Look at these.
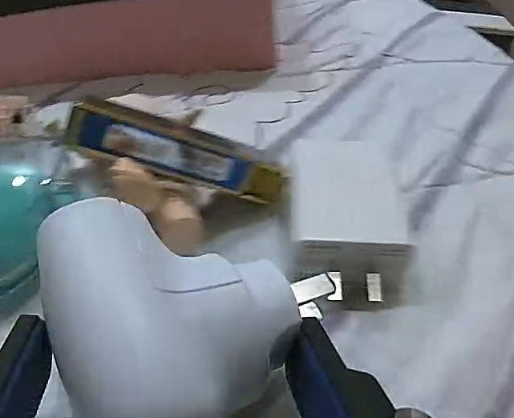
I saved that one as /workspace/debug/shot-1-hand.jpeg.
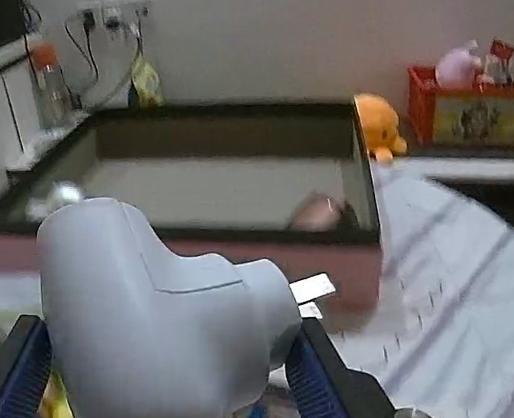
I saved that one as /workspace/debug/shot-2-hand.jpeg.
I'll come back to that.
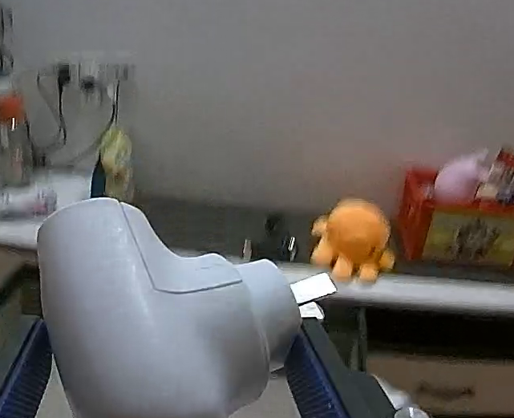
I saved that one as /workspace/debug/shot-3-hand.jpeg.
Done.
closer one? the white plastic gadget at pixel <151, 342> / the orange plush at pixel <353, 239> The white plastic gadget, it seems.
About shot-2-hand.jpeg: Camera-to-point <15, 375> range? It's about 8.2 cm away.
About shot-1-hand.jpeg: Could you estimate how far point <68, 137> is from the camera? Depth: 14.8 cm.
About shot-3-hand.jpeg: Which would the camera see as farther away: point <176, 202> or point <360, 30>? Point <176, 202>, it's more distant.
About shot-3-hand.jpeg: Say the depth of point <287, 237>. Around 114.6 cm.
